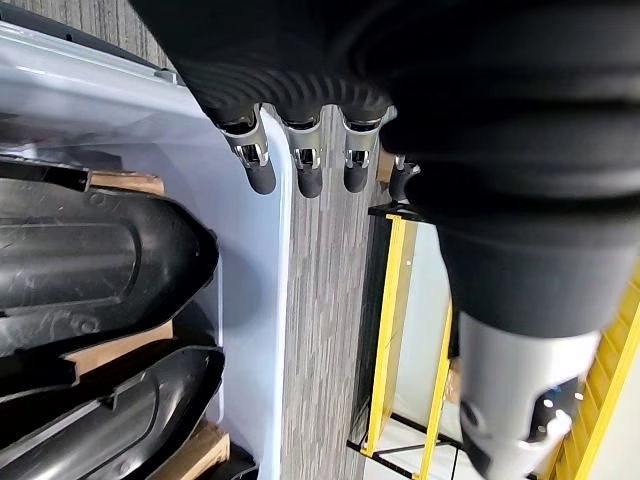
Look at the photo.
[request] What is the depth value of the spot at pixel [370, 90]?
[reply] It's about 8.0cm away.
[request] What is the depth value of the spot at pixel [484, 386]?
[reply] It's about 6.5cm away.
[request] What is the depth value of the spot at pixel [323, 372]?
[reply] It's about 147.0cm away.
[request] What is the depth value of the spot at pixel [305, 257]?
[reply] It's about 115.3cm away.
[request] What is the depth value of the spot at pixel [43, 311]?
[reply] It's about 22.3cm away.
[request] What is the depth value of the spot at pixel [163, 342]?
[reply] It's about 33.5cm away.
